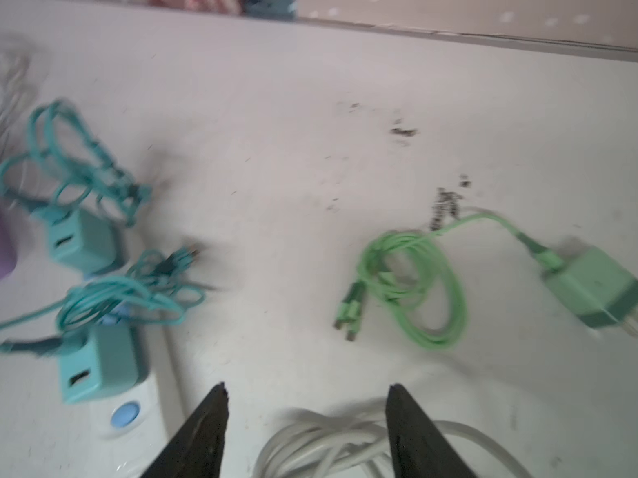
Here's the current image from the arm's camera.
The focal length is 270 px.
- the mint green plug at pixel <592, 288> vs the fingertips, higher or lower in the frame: higher
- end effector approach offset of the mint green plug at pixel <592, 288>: 4 inches
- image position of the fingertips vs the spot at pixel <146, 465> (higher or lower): higher
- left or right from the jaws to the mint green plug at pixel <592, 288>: right
